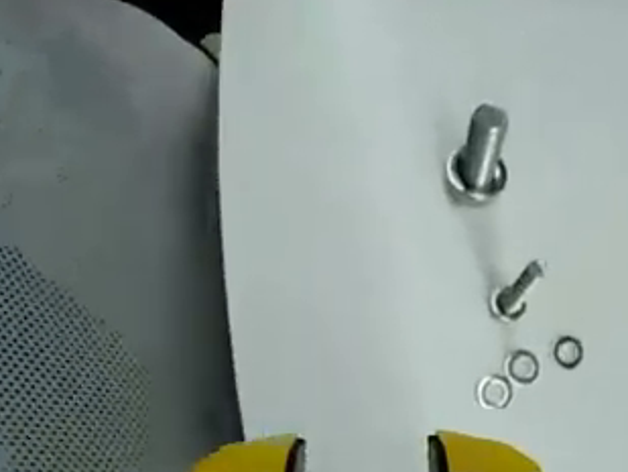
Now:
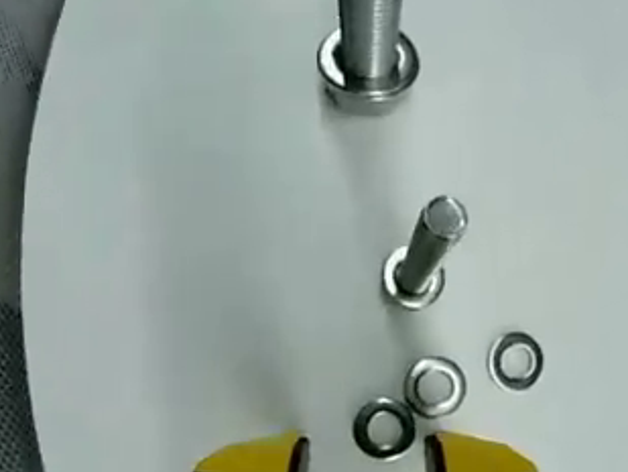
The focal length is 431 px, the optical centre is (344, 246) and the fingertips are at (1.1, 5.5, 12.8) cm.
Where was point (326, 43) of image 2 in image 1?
[447, 159]
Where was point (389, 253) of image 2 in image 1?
[492, 291]
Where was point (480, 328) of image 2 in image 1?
[546, 333]
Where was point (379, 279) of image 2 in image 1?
[487, 306]
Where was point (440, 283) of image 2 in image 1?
[522, 307]
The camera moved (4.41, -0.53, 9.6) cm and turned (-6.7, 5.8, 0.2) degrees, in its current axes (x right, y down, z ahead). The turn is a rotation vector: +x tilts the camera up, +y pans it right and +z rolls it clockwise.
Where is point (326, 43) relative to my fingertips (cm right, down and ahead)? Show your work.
In image 1: (447, 159)
Lens distortion: too large to triangulate
Depth ~ 15.0 cm
Right of the camera ~ -0.7 cm
Down from the camera ~ -7.7 cm
Offset = (right, down, depth) - fingertips = (-0.7, -7.7, 15.0) - (1.1, 5.5, 12.8) = (-1.8, -13.2, 2.2) cm
Would the fingertips close on that exact spot? no
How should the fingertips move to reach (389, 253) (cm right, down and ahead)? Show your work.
In image 1: (492, 291)
Lens distortion: too large to triangulate
Depth ~ 14.4 cm
Right of the camera = (x - centre x) * depth / focal length = (389 - 344) * 14.4 / 431 = 1.5 cm
Down from the camera = (y - centre y) * depth / focal length = (253 - 246) * 14.4 / 431 = 0.2 cm
Offset = (right, down, depth) - fingertips = (1.5, 0.2, 14.4) - (1.1, 5.5, 12.8) = (0.4, -5.3, 1.6) cm
Would the fingertips close on that exact spot? no
